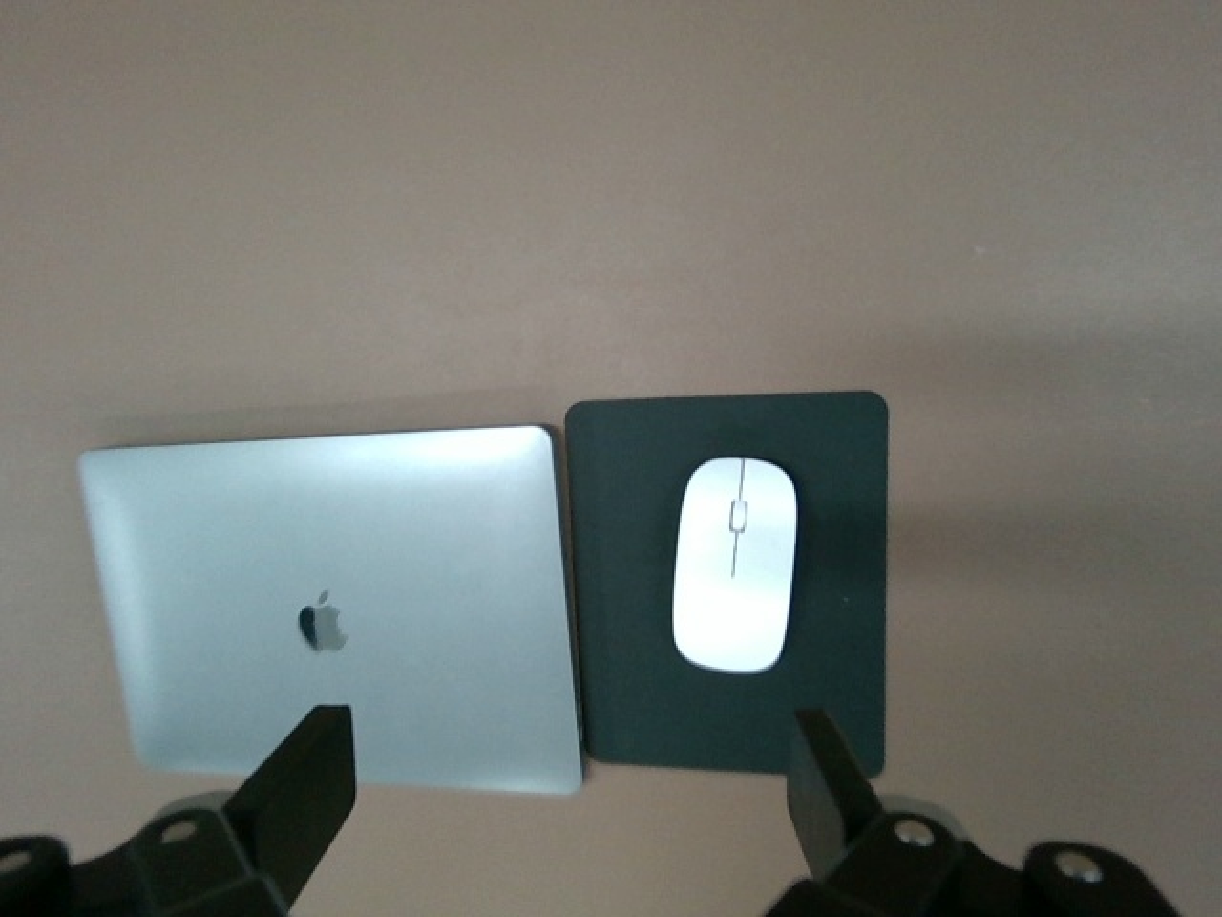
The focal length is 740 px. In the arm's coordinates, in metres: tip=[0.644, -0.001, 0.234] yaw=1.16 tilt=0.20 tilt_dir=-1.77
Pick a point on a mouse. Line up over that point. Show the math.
Mouse: at (736, 545)
Where the gripper would land: (682, 533)
Offset right in the image ≈ 0.027 m
Offset up in the image ≈ -0.005 m
Image right, in the arm's axes = (cos(yaw), sin(yaw)) = (cos(1.16), sin(1.16)) = (0.399, 0.917)
Image up, in the arm's axes = (-sin(yaw), cos(yaw)) = (-0.917, 0.399)
Move = offset right × image right + offset up × image up = 0.027 × (0.399, 0.917) + (-0.005) × (-0.917, 0.399) = (0.015, 0.023) m
New position = tip + move = (0.644, -0.001) + (0.015, 0.023) = (0.659, 0.022) m
Distance to move = √(0.015² + 0.023²) = 0.027 m
Lined up to begin with (within 0.02 m)? 0.027 ≥ 0.02, so no
